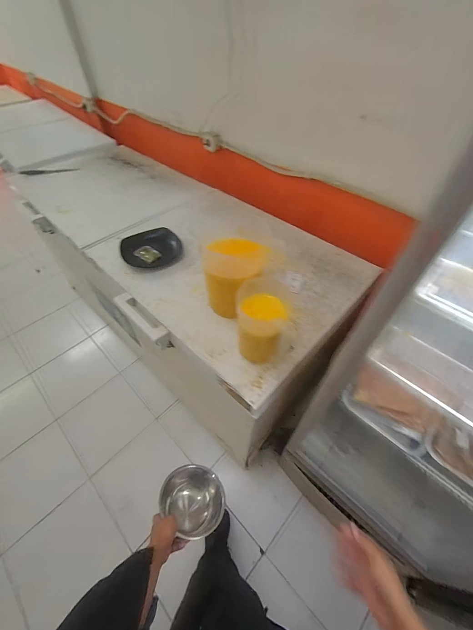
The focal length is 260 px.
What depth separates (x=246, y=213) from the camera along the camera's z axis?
1.290m

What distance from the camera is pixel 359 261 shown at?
108.4 cm

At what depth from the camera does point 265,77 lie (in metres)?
1.287

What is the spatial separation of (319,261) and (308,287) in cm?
15.8

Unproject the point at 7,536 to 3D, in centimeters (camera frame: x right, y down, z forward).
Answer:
(-119.5, 115.7, 136.4)

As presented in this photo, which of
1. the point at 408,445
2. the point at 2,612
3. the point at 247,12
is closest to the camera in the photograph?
the point at 408,445

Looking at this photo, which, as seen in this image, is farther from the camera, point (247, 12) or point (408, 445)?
point (247, 12)

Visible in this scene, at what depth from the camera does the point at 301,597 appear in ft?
3.989

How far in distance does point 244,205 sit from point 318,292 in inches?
26.08

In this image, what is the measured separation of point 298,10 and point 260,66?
0.233 metres

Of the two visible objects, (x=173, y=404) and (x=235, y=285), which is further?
(x=173, y=404)

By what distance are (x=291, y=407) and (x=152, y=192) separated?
1.797 meters

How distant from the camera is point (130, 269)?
108.4 cm

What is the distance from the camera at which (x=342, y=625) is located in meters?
1.142

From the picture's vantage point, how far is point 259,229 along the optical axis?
1156 mm

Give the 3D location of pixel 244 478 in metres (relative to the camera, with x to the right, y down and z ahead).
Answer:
(0.045, 0.919, 1.470)

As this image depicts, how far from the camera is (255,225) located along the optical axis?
1.178 meters

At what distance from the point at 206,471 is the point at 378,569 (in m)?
0.430

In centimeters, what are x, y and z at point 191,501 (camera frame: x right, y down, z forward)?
(-13.5, 55.7, 78.0)

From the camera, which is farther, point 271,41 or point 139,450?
point 139,450

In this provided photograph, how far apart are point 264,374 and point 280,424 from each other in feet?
2.945

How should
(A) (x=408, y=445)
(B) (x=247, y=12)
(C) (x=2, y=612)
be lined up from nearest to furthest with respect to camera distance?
(A) (x=408, y=445) < (B) (x=247, y=12) < (C) (x=2, y=612)

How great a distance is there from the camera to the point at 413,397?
26.50 inches
